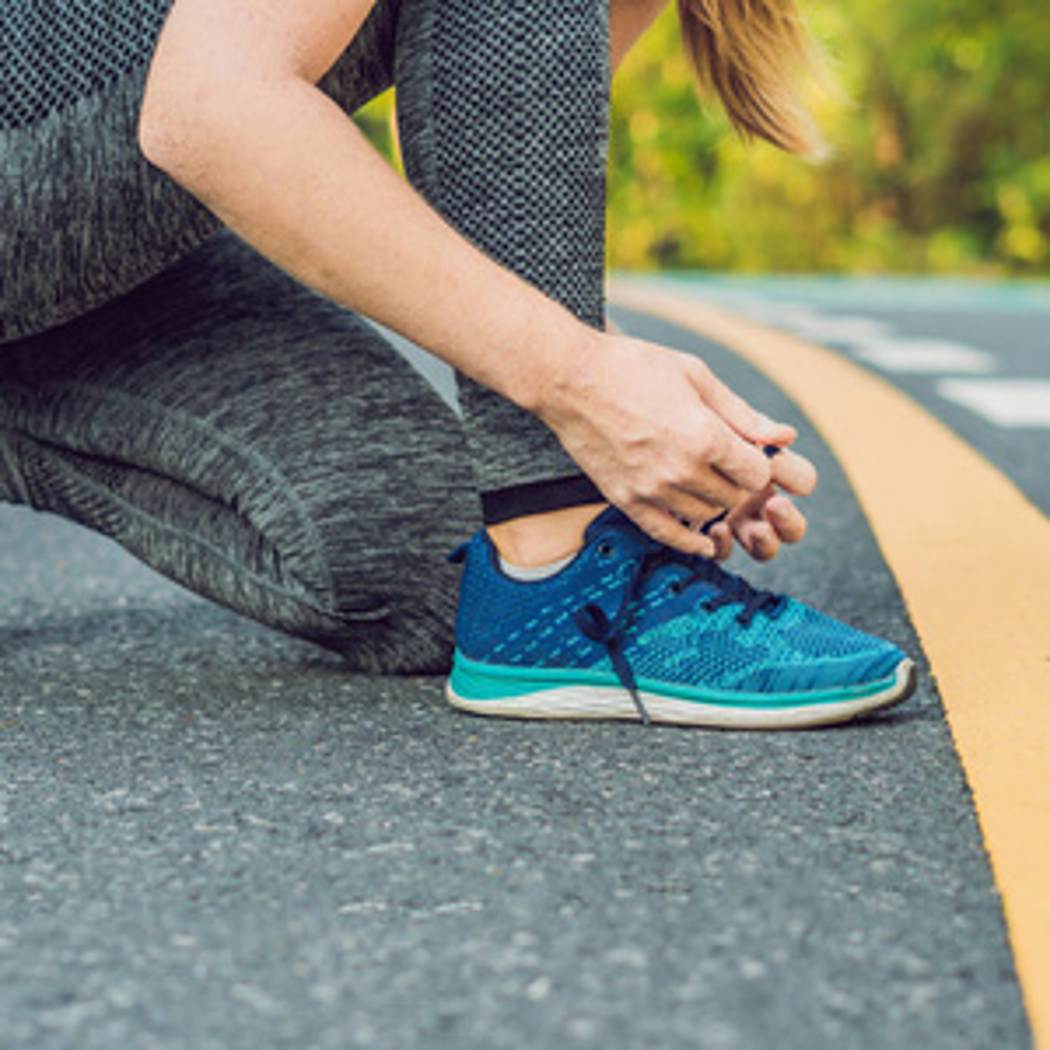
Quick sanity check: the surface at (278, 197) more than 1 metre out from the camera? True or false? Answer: true
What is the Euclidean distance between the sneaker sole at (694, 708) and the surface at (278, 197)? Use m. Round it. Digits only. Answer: 0.4
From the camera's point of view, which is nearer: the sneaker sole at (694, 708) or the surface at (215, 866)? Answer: surface at (215, 866)
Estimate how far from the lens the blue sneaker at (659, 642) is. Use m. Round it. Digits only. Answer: 1.7
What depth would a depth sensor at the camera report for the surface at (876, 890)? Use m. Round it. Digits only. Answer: 1.4
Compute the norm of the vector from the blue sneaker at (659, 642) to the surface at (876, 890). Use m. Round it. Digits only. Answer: 0.3
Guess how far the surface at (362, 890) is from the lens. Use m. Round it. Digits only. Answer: 1.4
